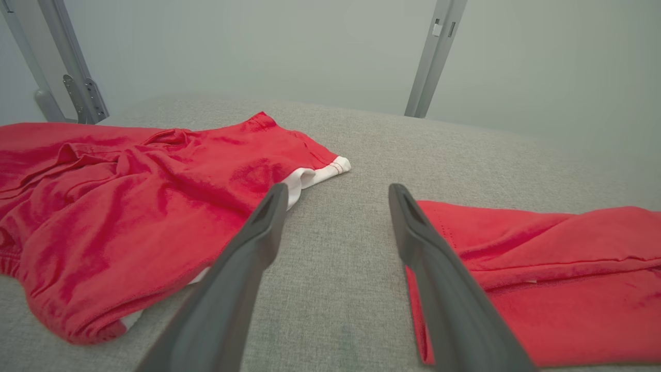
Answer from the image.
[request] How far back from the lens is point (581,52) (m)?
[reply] 0.638
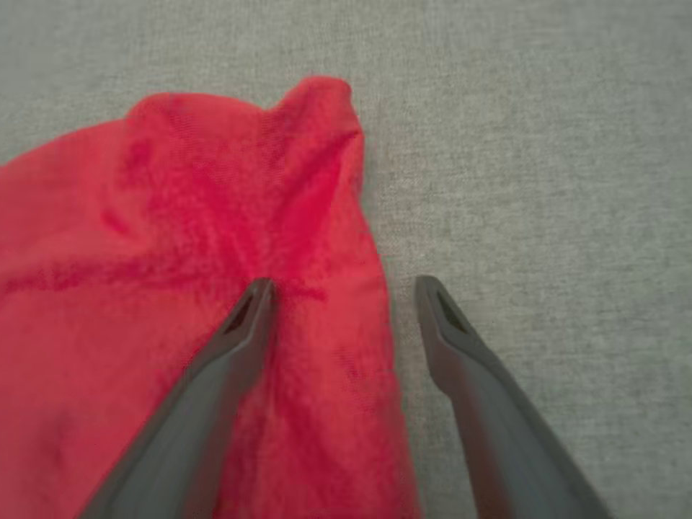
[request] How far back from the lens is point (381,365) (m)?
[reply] 0.097
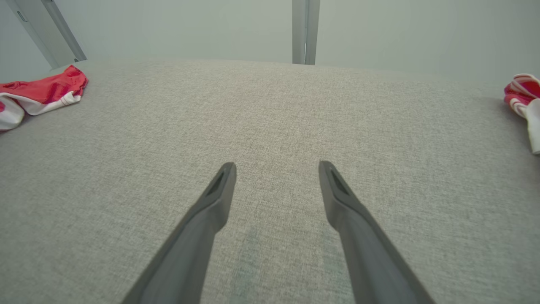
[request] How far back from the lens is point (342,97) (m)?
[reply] 0.240
